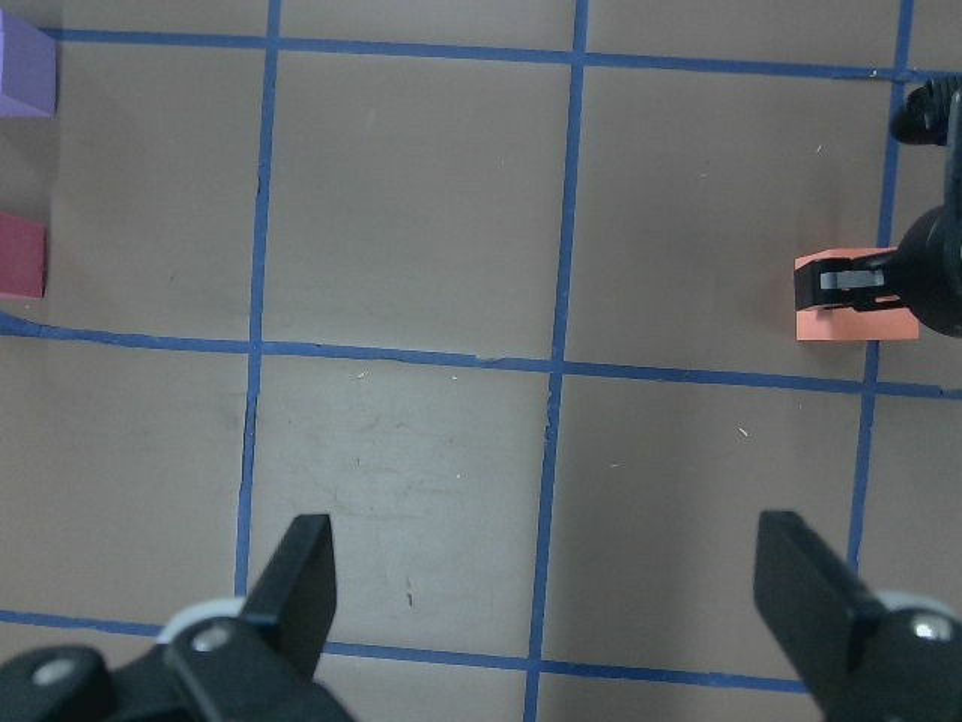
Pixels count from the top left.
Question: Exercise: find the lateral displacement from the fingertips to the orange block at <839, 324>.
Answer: 22.0 centimetres to the right.

